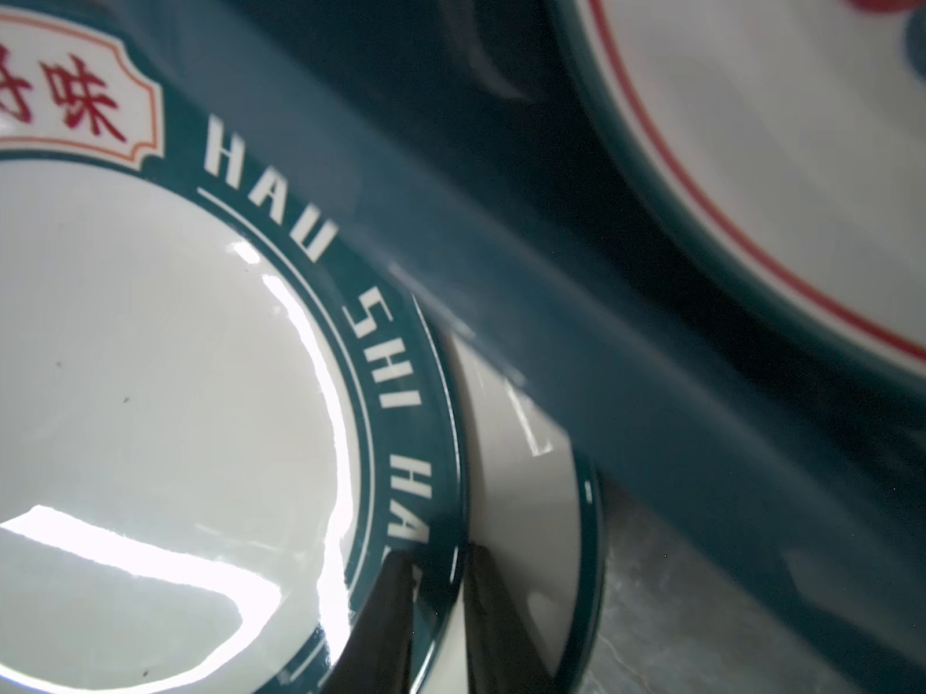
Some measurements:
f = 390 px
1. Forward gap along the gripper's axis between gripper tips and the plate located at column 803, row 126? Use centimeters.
~0.6 centimeters
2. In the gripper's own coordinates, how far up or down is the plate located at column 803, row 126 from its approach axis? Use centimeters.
8.9 centimeters up
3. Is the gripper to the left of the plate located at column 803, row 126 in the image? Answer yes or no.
yes
